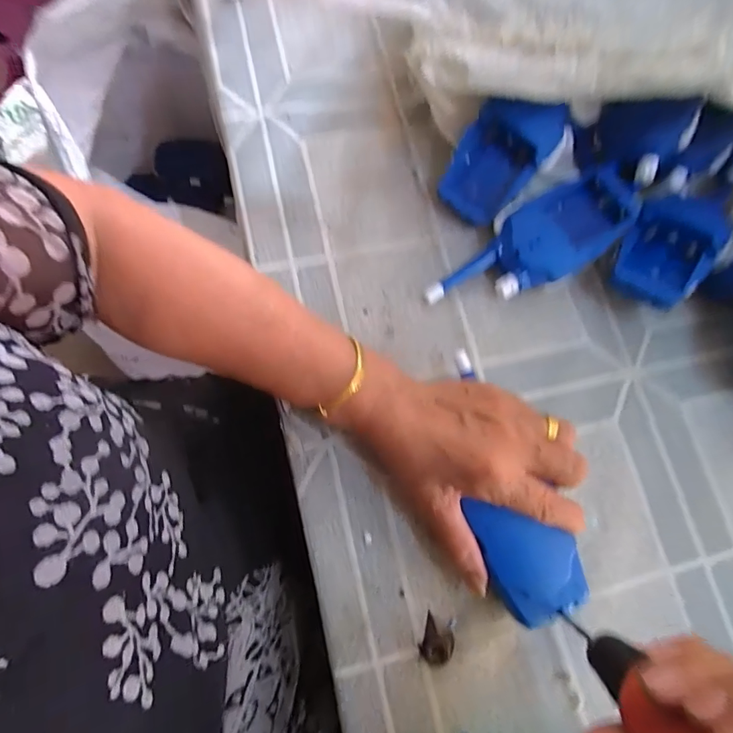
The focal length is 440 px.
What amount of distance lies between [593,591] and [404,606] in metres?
0.12

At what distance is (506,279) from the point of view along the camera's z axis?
32.2cm

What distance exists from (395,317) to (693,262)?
0.21m

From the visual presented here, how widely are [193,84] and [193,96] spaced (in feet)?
0.08

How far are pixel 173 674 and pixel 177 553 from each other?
54mm

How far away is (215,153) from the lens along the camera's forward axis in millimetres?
665

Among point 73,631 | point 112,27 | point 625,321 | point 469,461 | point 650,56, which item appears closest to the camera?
point 73,631

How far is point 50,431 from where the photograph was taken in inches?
6.84

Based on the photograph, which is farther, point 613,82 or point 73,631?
point 613,82

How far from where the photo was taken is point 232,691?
0.26 metres

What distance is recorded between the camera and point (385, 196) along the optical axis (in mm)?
354

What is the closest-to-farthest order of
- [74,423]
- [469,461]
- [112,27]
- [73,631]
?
[73,631], [74,423], [469,461], [112,27]

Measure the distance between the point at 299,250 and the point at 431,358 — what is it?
128 millimetres

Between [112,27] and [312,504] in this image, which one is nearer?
[312,504]

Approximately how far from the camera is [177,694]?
0.651 feet

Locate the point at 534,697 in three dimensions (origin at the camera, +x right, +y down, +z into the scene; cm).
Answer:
(10.2, 20.2, 26.9)

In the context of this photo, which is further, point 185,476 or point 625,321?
point 625,321

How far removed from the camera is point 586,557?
291 mm

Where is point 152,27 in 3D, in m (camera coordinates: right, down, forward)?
(-0.222, -0.352, 0.459)

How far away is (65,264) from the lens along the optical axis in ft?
0.74

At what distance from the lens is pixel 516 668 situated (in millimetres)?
275

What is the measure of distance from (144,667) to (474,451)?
181 mm

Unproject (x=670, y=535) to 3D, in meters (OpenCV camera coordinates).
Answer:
(0.206, 0.115, 0.300)
